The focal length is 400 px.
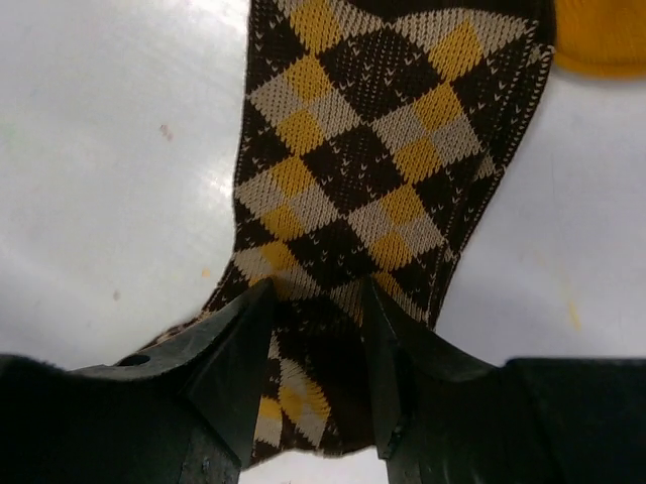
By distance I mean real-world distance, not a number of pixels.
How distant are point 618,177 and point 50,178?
0.666 ft

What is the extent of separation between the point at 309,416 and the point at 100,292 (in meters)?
0.102

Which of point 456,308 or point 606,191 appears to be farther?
point 456,308

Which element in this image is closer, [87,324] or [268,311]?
[268,311]

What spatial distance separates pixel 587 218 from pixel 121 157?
6.54 inches

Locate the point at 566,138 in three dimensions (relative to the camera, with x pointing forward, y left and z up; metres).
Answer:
(0.125, -0.075, 0.032)

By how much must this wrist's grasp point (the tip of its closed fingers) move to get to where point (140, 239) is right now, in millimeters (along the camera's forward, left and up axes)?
(7, 70, 19)

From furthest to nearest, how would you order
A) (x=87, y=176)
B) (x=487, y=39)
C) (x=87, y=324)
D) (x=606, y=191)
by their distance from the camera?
(x=87, y=324) > (x=87, y=176) > (x=606, y=191) > (x=487, y=39)

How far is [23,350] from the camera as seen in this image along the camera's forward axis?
0.185 meters

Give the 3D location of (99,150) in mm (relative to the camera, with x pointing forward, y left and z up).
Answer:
(146, 86, 33)

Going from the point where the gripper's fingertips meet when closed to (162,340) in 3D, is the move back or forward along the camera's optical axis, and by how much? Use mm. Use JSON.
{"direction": "forward", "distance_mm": 22}

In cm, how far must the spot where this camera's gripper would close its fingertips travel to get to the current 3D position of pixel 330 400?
4.5

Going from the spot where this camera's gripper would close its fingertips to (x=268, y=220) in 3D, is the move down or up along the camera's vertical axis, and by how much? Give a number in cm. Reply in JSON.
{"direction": "up", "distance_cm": 2.5}

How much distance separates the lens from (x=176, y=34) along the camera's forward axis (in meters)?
0.128

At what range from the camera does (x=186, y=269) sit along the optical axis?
0.159 meters

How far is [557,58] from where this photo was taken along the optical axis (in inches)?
4.39

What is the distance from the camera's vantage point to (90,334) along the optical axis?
0.177 m

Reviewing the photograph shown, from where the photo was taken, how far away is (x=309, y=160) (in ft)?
0.418

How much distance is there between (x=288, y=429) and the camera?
16.4 cm

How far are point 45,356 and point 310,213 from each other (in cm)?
15.1

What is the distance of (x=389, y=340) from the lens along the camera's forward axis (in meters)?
0.088

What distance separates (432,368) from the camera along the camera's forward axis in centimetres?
6.9

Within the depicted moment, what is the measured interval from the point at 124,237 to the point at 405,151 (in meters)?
0.114

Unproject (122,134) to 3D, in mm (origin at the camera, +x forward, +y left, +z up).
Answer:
(142, 75, 38)

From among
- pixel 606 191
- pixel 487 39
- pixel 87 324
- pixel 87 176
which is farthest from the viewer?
pixel 87 324

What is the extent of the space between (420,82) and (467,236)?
0.054 meters
